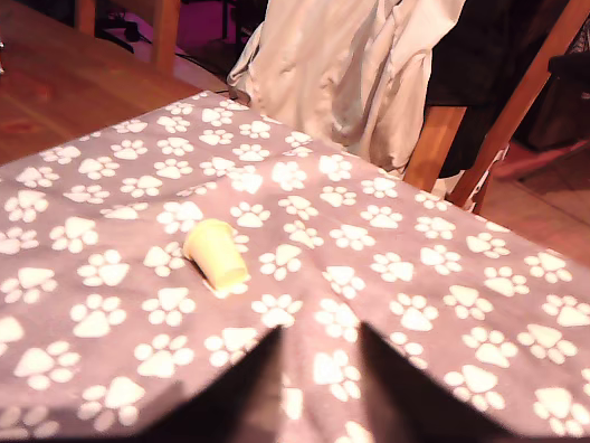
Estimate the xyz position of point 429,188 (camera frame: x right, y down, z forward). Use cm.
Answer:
(16.8, -4.1, 62.8)

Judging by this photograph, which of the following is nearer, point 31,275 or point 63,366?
point 63,366

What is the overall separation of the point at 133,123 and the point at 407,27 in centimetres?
30.6

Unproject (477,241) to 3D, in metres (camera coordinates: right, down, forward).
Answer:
(0.149, 0.016, 0.410)

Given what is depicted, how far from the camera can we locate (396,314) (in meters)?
0.336

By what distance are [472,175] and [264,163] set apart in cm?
54.2

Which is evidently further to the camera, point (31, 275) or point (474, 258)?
point (474, 258)

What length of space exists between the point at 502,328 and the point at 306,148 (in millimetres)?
247

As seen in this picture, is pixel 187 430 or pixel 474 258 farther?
pixel 474 258

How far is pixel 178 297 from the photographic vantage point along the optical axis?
1.080 feet

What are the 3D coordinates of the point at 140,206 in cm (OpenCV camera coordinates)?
(-11.9, -1.2, 39.0)

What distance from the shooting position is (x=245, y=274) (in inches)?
13.67

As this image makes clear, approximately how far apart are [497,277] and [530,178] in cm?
179.4

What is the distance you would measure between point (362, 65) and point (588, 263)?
1.319 m

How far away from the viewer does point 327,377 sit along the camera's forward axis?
11.32 inches

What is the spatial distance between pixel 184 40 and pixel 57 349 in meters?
2.986

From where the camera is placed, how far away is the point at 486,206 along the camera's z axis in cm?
178.7

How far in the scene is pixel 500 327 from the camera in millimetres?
336

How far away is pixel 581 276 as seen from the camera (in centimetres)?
38.4

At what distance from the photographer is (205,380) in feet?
0.926

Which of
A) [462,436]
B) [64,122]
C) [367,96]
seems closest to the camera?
[462,436]

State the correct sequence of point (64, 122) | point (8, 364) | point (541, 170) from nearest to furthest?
point (8, 364)
point (64, 122)
point (541, 170)

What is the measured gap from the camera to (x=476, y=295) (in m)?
0.358
